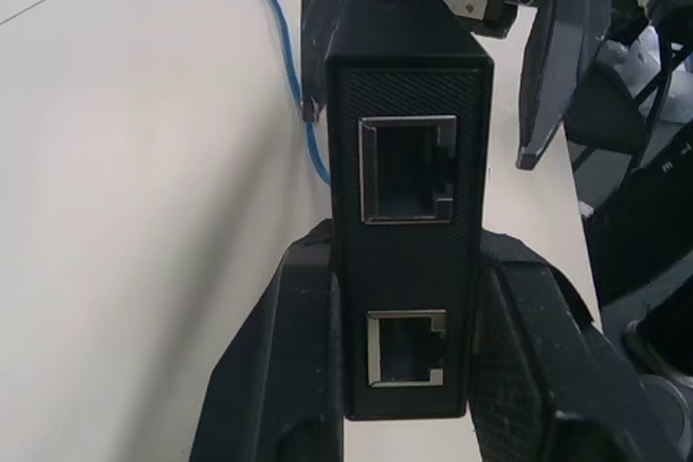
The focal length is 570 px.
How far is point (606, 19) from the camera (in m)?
0.138
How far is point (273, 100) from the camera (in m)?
0.352
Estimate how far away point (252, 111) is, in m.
0.337
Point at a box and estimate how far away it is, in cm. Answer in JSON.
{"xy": [409, 264], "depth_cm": 7.8}
